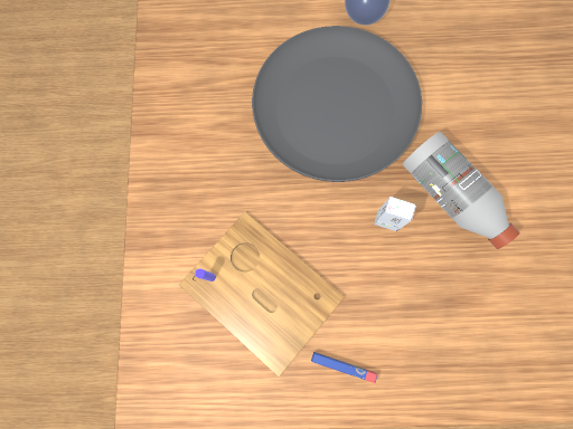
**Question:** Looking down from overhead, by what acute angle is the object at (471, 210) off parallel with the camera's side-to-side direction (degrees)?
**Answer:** 51°.

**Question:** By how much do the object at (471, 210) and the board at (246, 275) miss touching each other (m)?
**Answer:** 0.151 m.

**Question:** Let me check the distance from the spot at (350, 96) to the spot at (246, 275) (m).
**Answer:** 0.260 m.

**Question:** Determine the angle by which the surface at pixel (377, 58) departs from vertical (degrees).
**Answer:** 63°.

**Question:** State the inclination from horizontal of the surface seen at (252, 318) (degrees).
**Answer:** 0°.

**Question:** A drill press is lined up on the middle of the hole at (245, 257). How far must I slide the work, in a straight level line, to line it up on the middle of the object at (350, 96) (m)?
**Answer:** 0.218 m.

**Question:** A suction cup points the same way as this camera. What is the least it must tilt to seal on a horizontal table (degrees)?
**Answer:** 13°.

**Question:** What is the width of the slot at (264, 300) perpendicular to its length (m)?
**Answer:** 0.014 m.

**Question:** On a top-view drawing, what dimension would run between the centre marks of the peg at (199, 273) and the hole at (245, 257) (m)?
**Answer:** 0.044 m.

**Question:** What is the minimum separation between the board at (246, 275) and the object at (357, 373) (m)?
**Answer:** 0.012 m.

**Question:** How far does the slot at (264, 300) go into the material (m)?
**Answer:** 0.007 m.

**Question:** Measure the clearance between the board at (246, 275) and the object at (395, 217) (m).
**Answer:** 0.089 m.

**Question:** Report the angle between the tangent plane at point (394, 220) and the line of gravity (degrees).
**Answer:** 1°.

